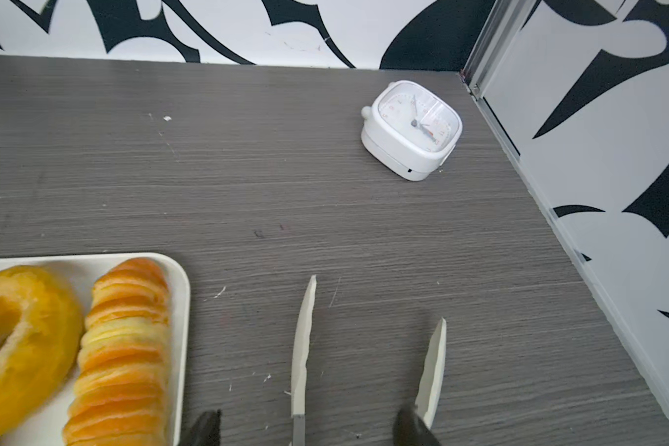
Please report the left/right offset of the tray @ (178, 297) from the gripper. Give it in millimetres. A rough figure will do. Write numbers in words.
left ninety-six millimetres
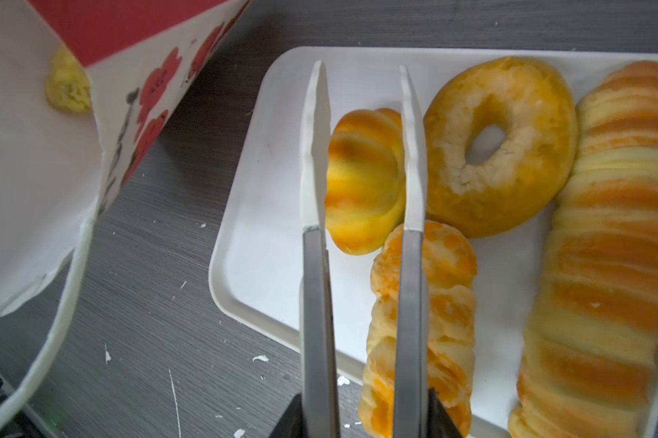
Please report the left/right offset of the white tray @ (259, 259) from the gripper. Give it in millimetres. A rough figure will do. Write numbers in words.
left eighty-nine millimetres
